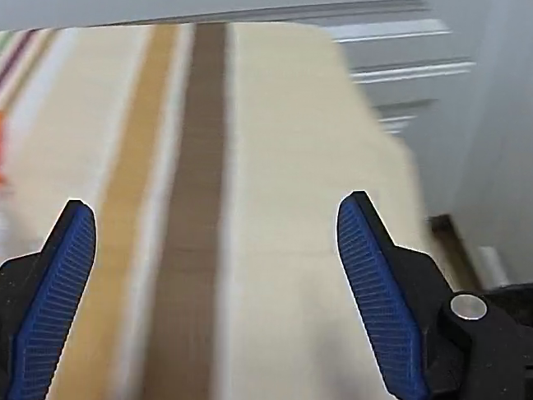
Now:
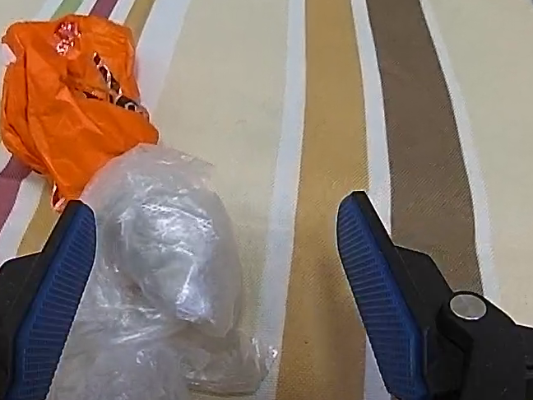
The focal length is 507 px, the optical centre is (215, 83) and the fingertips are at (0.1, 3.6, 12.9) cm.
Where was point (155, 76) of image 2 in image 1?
[16, 146]
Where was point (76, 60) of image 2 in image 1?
out of view
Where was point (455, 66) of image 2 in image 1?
[244, 119]
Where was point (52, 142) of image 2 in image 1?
out of view
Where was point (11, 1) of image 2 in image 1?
out of view
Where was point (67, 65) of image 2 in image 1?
out of view
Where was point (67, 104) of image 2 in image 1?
out of view
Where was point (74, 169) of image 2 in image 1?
out of view
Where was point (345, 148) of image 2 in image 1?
[139, 186]
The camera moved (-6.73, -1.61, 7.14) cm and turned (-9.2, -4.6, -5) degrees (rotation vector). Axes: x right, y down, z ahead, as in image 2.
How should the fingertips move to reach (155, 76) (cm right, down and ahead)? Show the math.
In image 1: (16, 146)
Lens distortion: too large to triangulate
Depth by eye ≈ 21.3 cm
Right of the camera = (x - centre x) * depth / focal length = (155 - 215) * 21.3 / 507 = -2.5 cm
Down from the camera = (y - centre y) * depth / focal length = (76 - 83) * 21.3 / 507 = -0.3 cm
Offset = (right, down, depth) - fingertips = (-2.5, -0.3, 21.3) - (0.1, 3.6, 12.9) = (-2.6, -3.9, 8.4) cm
Between the fingers? no
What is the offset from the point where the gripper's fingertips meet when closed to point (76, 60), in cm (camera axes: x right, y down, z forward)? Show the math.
In image 1: out of view, so can't triangulate
Depth by eye ≈ 16.9 cm
Right of the camera = (x - centre x) * depth / focal length = (76 - 215) * 16.9 / 507 = -4.6 cm
Down from the camera = (y - centre y) * depth / focal length = (60 - 83) * 16.9 / 507 = -0.8 cm
Offset = (right, down, depth) - fingertips = (-4.6, -0.8, 16.9) - (0.1, 3.6, 12.9) = (-4.7, -4.4, 4.0) cm
Between the fingers? no
